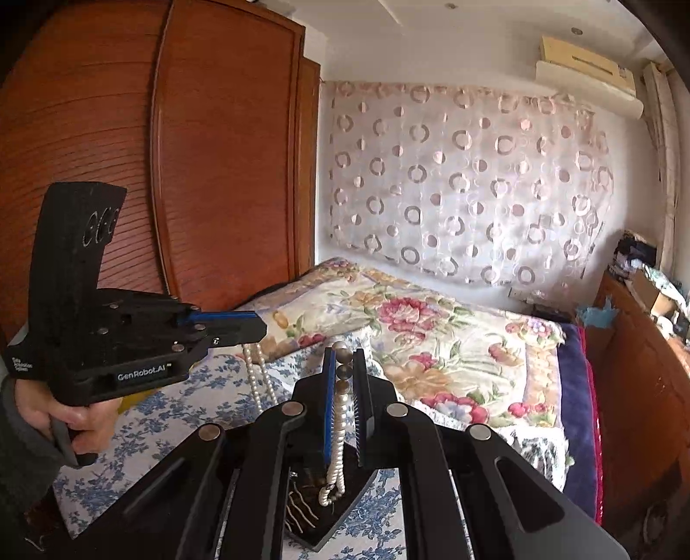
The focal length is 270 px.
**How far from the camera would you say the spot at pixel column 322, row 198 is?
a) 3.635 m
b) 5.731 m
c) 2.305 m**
c)

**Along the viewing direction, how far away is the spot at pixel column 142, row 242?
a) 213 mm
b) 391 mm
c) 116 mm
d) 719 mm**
d)

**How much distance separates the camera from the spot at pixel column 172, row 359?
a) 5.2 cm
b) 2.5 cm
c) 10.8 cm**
c)

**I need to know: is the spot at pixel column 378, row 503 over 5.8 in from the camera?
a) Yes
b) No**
a)

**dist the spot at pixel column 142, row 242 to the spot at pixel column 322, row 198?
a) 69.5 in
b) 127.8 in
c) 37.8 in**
a)

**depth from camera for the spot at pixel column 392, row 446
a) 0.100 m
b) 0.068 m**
b)

